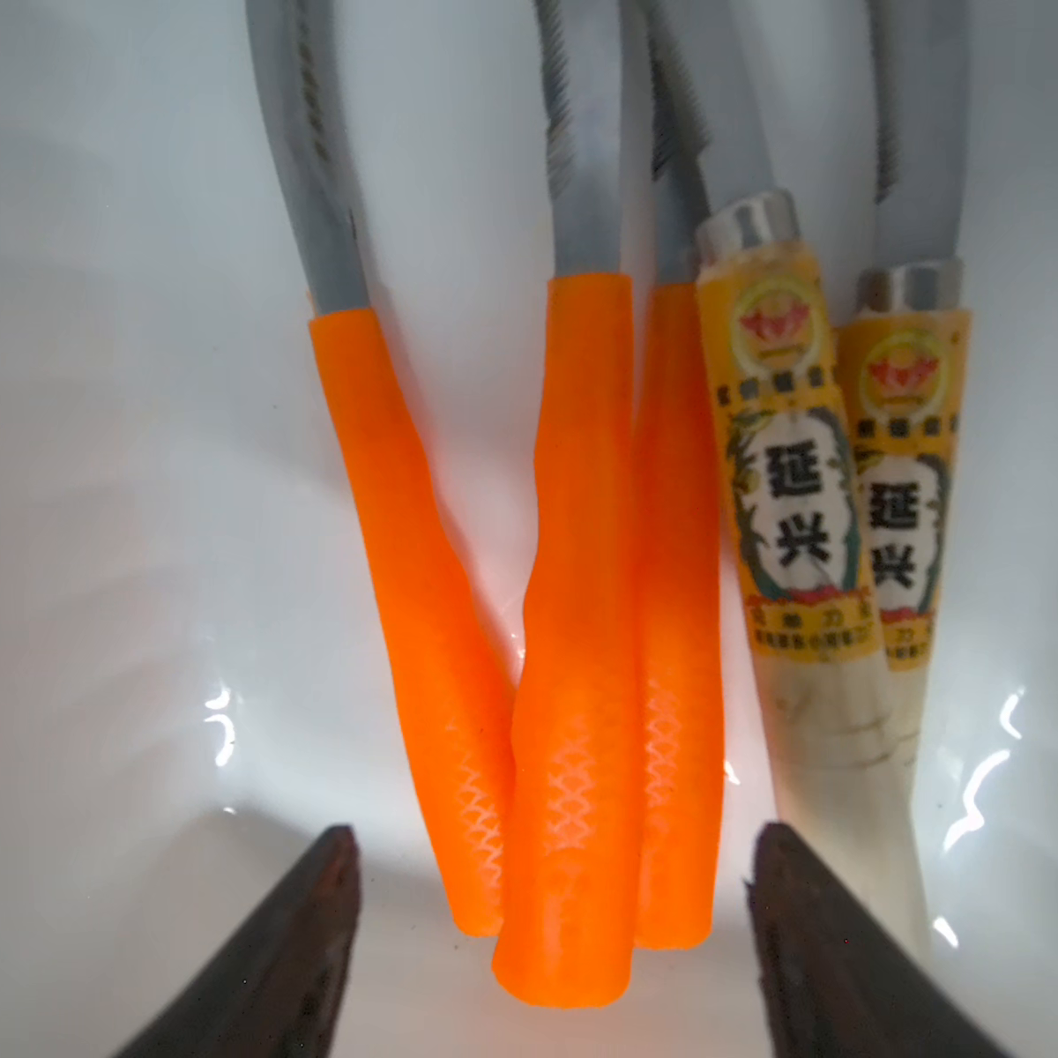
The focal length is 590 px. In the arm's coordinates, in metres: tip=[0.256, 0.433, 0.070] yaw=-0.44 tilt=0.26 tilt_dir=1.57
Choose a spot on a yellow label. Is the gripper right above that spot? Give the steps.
Yellow label: at (769, 343)
Spot straight below the gripper: (560, 745)
Error right in the picture ≈ 0.035 m
Error up in the picture ≈ 0.076 m
Picture right, in the arm's axes = (cos(yaw), sin(yaw)) = (cos(-0.44), sin(-0.44)) = (0.905, -0.426)
Picture up, in the arm's axes = (-sin(yaw), cos(yaw)) = (0.426, 0.905)
Move = error right × picture right + error up × picture up = 0.035 × (0.905, -0.426) + 0.076 × (0.426, 0.905) = (0.064, 0.054) m
Goal = tip + move = (0.256, 0.433) + (0.064, 0.054) = (0.320, 0.487) m
Distance to move = √(0.064² + 0.054²) = 0.084 m
Lined up (within 0.02 m)? 0.084 ≥ 0.02, so no
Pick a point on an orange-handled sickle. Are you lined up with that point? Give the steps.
Orange-handled sickle: at (445, 666)
Spot straight below the gripper: (560, 745)
Error right in the picture ≈ -0.026 m
Error up in the picture ≈ 0.011 m
Picture right, in the arm's axes = (cos(yaw), sin(yaw)) = (cos(-0.44), sin(-0.44)) = (0.905, -0.426)
Picture up, in the arm's axes = (-sin(yaw), cos(yaw)) = (0.426, 0.905)
Move = error right × picture right + error up × picture up = -0.026 × (0.905, -0.426) + 0.011 × (0.426, 0.905) = (-0.019, 0.021) m
Goal = tip + move = (0.256, 0.433) + (-0.019, 0.021) = (0.237, 0.454) m
Distance to move = √((-0.019)² + 0.021²) = 0.028 m
Lined up (within 0.02 m)? 0.028 ≥ 0.02, so no
